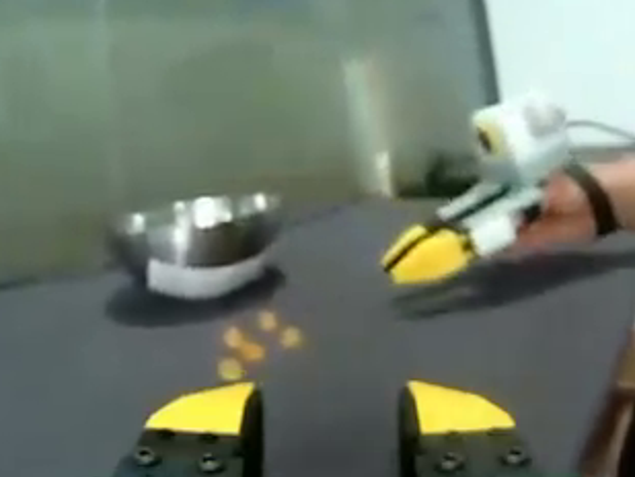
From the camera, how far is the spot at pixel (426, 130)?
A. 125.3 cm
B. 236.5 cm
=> A
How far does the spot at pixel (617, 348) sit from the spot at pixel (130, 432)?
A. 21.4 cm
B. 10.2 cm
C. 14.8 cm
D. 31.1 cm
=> D
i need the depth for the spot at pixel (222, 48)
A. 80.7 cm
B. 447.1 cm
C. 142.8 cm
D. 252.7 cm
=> A
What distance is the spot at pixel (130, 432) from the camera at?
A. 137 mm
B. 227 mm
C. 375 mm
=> B
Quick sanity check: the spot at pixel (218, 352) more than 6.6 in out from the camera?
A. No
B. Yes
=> B
